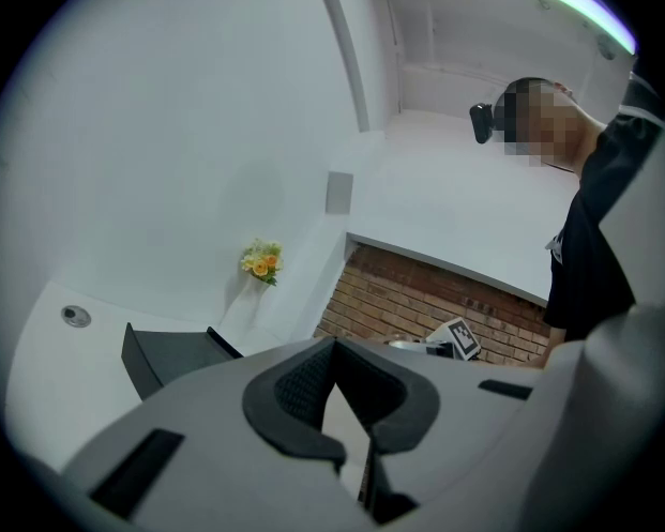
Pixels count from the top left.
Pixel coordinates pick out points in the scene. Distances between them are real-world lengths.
need distance the spot at pixel [420, 298] to the spot at pixel [372, 201]
Use a full sentence.
Answer: The real-world distance between the spot at pixel [420, 298] and the spot at pixel [372, 201] is approximately 60.4 centimeters.
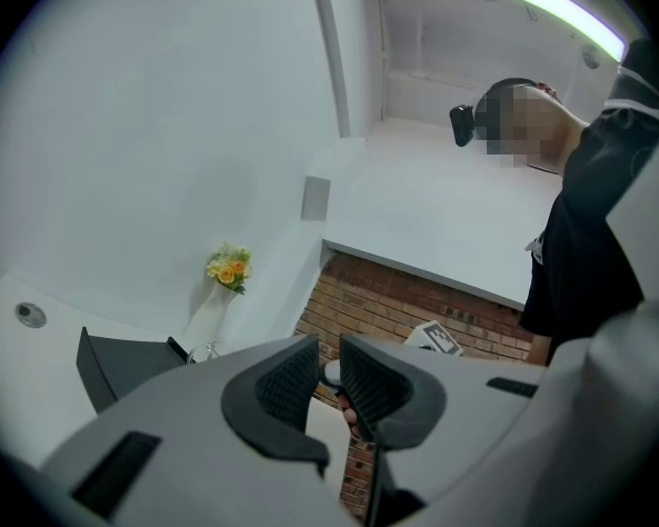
need distance the spot at pixel [467, 309] to the spot at pixel [407, 147]
Use a full sentence.
Answer: The real-world distance between the spot at pixel [467, 309] and the spot at pixel [407, 147] is approximately 125.5 centimeters.
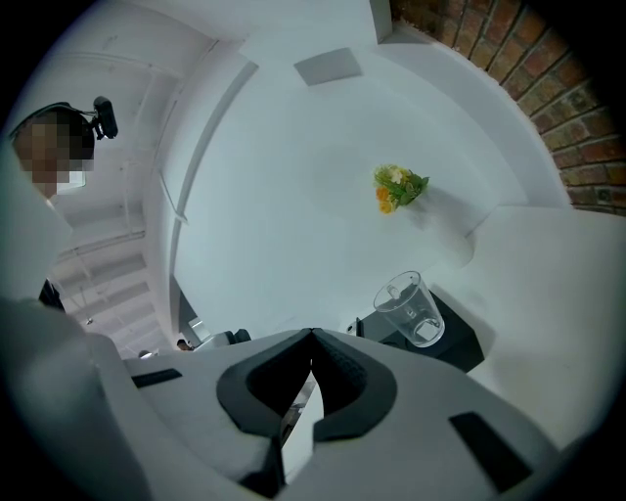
need distance the spot at pixel [269, 191] to the spot at pixel [434, 253]
Use a full sentence.
Answer: The real-world distance between the spot at pixel [269, 191] and the spot at pixel [434, 253] is approximately 71.3 centimeters.
